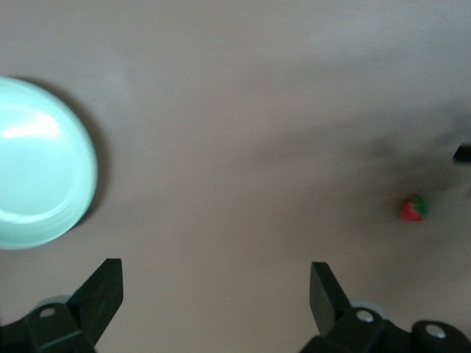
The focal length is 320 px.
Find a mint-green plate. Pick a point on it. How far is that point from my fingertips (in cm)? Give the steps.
Where the fingertips would meet: pixel (216, 279), depth ≈ 16.4 cm
Mint-green plate: pixel (33, 161), depth ≈ 37.7 cm
Ahead = object depth - fingertip depth = 37.7 - 16.4 = 21.3 cm
Right of the fingertips ≈ -23.1 cm
Down from the fingertips ≈ -5.9 cm
Total distance = √(ahead² + right² + down²) = √(21.3² + (-23.1)² + (-5.9)²) = 32.0 cm
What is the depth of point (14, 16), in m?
0.345
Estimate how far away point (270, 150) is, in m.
0.398
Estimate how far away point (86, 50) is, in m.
0.358
